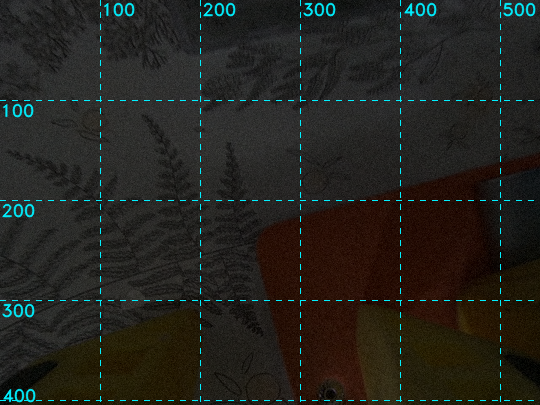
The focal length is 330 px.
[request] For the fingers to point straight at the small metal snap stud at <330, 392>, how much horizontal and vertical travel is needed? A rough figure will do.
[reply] 16 millimeters right; 25 millimeters down
